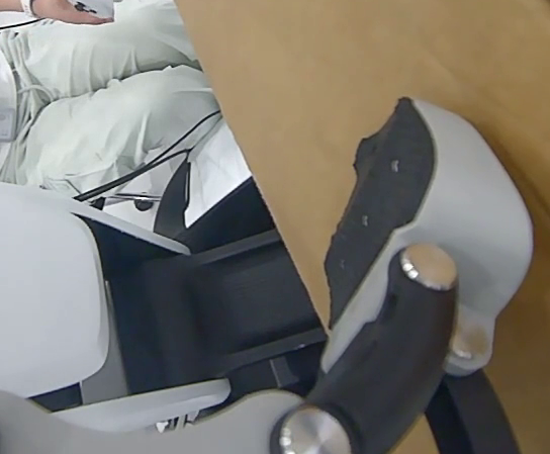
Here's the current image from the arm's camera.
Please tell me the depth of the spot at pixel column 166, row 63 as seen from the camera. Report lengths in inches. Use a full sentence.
From where the picture was taken, the spot at pixel column 166, row 63 is about 29.8 inches away.
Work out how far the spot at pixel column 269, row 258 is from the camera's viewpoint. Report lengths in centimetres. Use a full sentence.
The camera sees the spot at pixel column 269, row 258 at a depth of 74.4 centimetres.
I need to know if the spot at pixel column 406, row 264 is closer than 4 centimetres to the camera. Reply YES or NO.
NO
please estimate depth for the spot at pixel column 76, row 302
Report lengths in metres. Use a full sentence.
Measured from the camera, the spot at pixel column 76, row 302 is 0.369 metres away.
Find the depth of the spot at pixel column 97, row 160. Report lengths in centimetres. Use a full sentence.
The spot at pixel column 97, row 160 has a depth from the camera of 78.5 centimetres.
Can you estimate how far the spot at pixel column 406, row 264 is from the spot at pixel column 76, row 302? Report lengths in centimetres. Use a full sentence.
The real-world distance between the spot at pixel column 76, row 302 and the spot at pixel column 406, row 264 is approximately 34.1 centimetres.
